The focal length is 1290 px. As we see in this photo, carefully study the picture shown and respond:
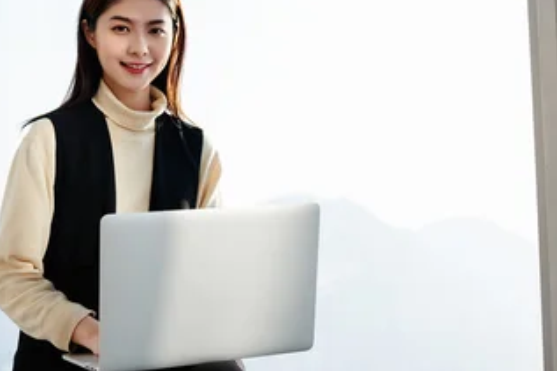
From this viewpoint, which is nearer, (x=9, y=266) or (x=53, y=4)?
(x=9, y=266)

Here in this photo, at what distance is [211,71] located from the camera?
108 inches

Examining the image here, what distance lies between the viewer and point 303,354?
2.72 metres

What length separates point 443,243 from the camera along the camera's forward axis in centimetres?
256

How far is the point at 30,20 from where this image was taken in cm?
290

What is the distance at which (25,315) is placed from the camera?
83.0 inches

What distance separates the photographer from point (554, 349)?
235cm

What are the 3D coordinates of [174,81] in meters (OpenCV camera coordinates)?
(-0.19, -0.19, 2.34)

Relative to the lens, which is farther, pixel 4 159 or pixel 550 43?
pixel 4 159

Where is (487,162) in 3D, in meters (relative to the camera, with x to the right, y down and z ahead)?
(0.40, -0.04, 2.51)

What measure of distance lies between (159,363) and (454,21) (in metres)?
1.00

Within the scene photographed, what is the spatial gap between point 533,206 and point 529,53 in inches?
11.8

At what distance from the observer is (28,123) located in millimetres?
2201

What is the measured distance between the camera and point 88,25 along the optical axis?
2.27 m

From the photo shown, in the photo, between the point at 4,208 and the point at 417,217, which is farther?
the point at 417,217

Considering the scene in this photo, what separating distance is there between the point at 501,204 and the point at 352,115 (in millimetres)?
354

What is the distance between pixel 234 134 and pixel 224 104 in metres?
0.07

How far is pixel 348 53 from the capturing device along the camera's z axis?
2.62 m

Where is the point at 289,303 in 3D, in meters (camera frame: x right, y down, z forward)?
(0.02, 0.18, 2.03)

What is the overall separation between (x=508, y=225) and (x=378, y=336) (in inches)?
14.2

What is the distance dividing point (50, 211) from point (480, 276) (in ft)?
2.84
